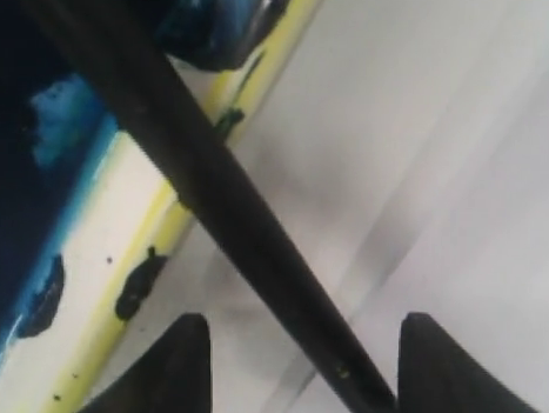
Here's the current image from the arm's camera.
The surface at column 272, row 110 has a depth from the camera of 11.5 cm.
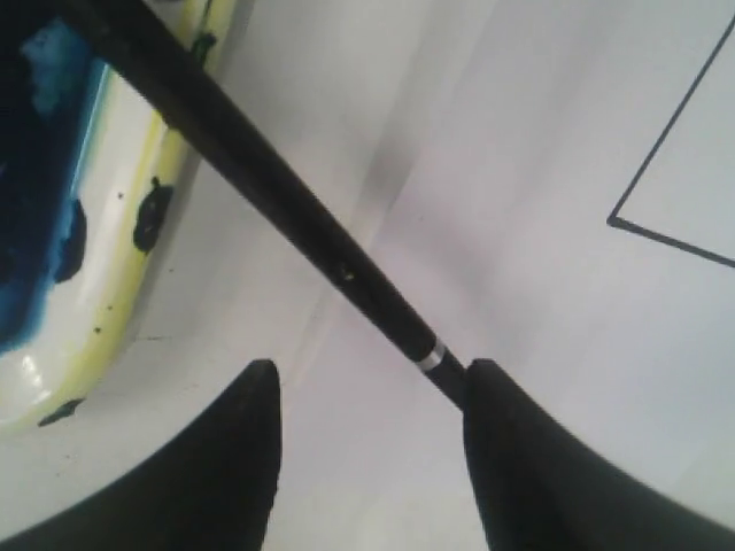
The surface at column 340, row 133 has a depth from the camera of 13.8 cm.
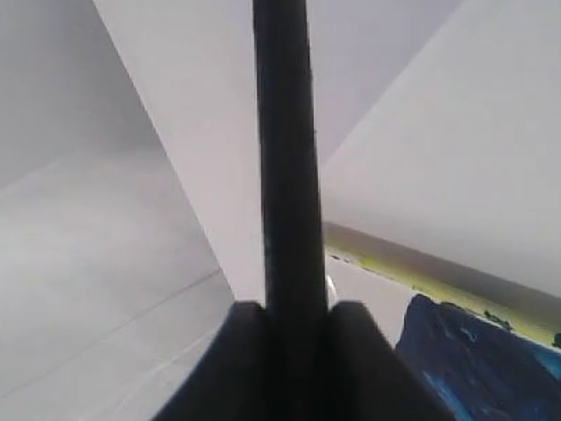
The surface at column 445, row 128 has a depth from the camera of 23.5 cm.
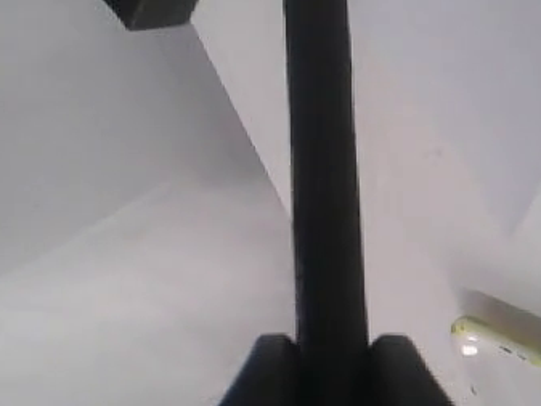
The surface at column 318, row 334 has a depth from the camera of 9.9 cm.
